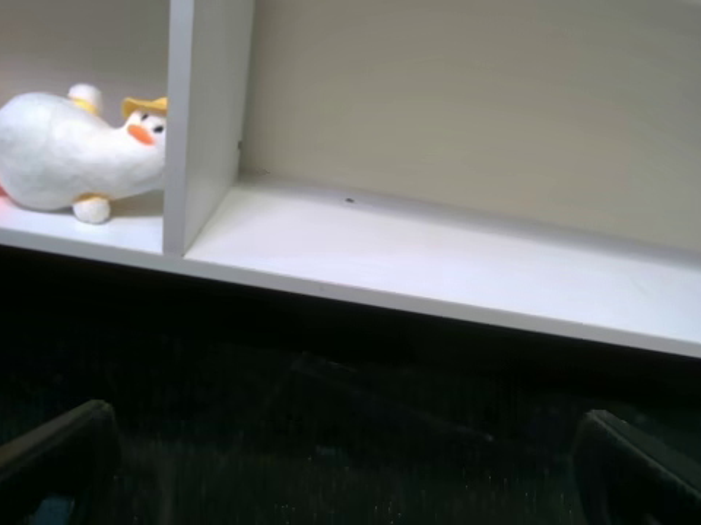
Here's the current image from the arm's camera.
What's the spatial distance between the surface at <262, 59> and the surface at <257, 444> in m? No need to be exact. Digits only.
0.32
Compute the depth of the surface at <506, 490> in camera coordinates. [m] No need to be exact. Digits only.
0.30
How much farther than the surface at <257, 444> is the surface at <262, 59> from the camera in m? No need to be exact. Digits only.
0.13
